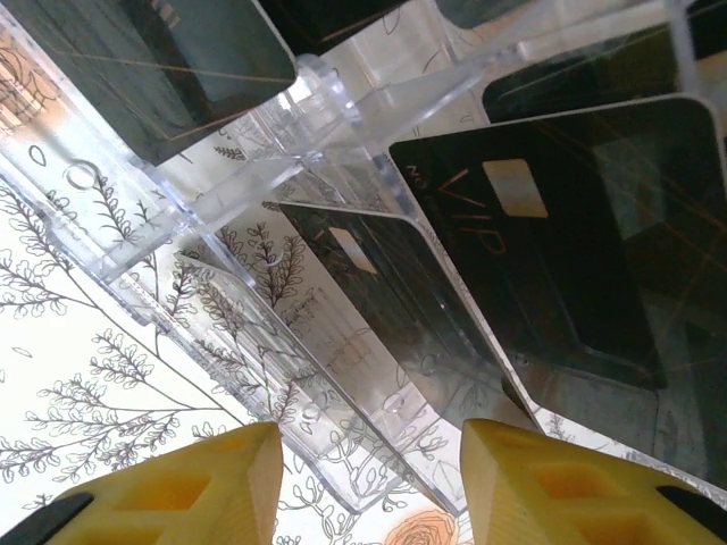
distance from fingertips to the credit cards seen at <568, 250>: 0.055 meters
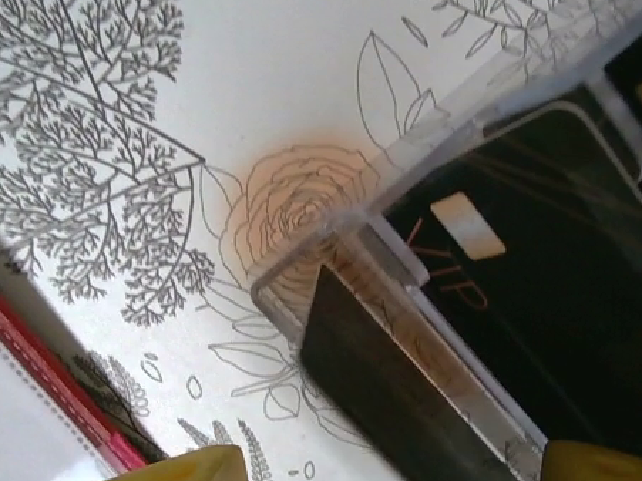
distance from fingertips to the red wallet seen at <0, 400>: 0.086 meters
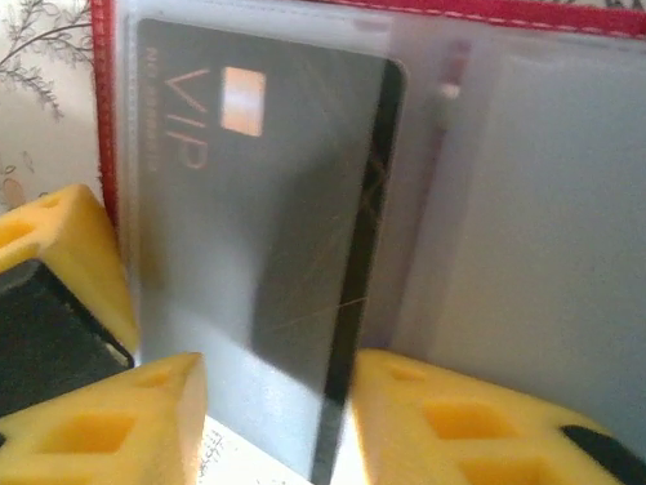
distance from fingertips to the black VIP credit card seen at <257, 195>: 0.034 meters
